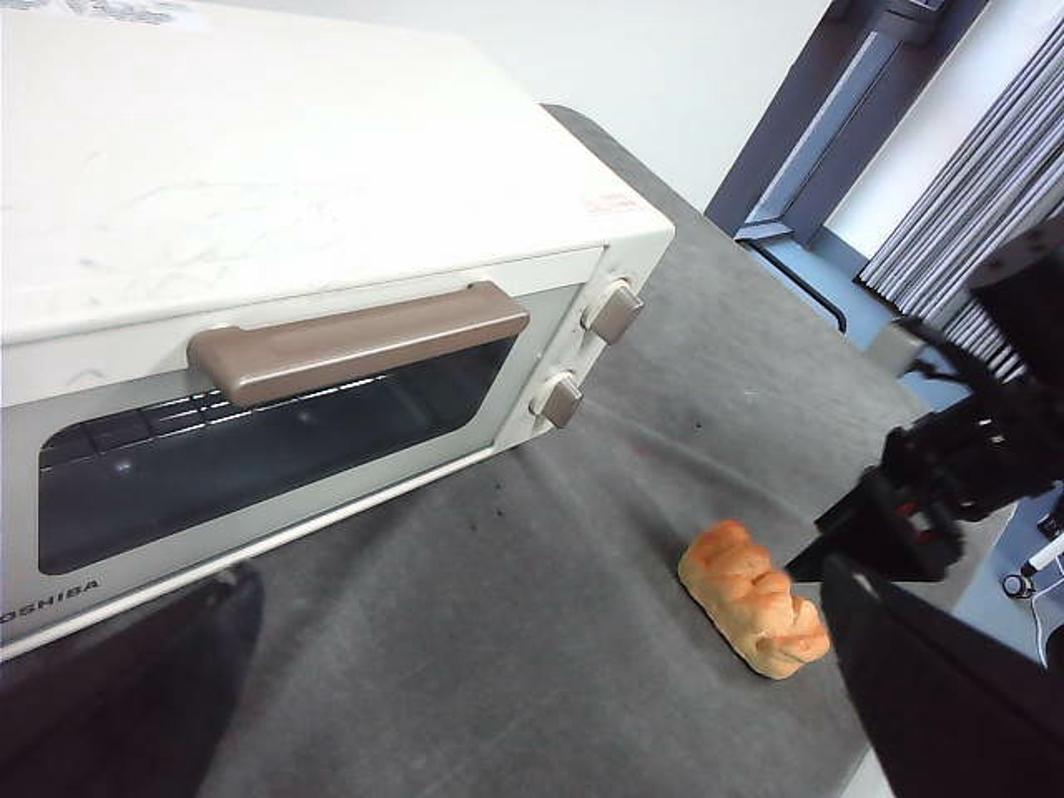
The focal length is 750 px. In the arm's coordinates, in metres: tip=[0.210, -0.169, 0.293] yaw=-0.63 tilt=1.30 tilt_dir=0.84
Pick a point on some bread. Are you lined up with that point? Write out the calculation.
Bread: pixel (753, 599)
Going straight down, the gripper lands: below the picture
Gap right in the picture ≈ 0.224 m
Gap up in the picture ≈ 0.227 m
Picture right, in the arm's axes = (cos(yaw), sin(yaw)) = (cos(-0.63), sin(-0.63)) = (0.808, -0.589)
Picture up, in the arm's axes = (-sin(yaw), cos(yaw)) = (0.589, 0.808)
Move = gap right × picture right + gap up × picture up = 0.224 × (0.808, -0.589) + 0.227 × (0.589, 0.808) = (0.315, 0.051) m
Target = tip + move = (0.210, -0.169) + (0.315, 0.051) = (0.525, -0.118) m
Length of the move = √(0.315² + 0.051²) = 0.319 m
Lined up (within 0.02 m)? 0.319 ≥ 0.02, so no
